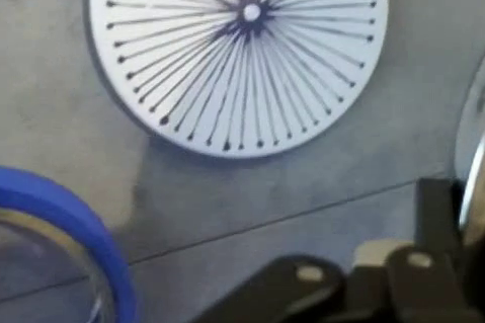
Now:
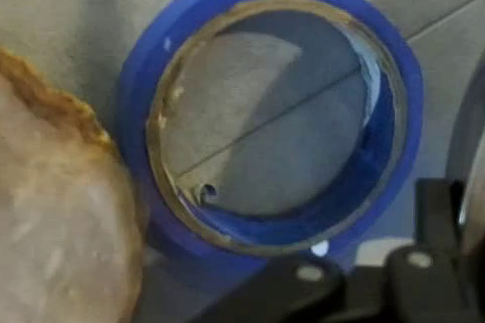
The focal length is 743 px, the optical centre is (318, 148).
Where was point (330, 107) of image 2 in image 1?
[54, 304]
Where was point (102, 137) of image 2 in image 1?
out of view
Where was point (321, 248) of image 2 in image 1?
out of view
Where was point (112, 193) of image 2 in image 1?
out of view
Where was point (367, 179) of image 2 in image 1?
out of view
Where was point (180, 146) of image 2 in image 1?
out of view
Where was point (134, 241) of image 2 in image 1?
out of view
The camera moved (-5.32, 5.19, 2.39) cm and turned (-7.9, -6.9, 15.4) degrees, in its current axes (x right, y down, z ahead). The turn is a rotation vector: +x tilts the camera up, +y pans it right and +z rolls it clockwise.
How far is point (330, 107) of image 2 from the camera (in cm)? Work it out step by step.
Match in image 1: (54, 304)
Lens distortion: small
Without the rotation = (54, 304) rotated by (7.9, 6.9, -15.4) degrees = (189, 246)
Disparity in x = 189 - 330 = -141 px
Pixels from centre = 189 - 318 = -129 px
Depth = (focal length · move right - pixels from centre · move ahead) / disparity = (743 · (-5.32) - (-129) · 2.39) / (-141) = (-3952.76 - (-308.31)) / (-141) = -3644.45 / (-141) = 25.8 cm
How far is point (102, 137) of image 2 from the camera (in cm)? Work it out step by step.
Match in image 1: out of view, so can't triangulate
Depth by eye ≈ 18.9 cm
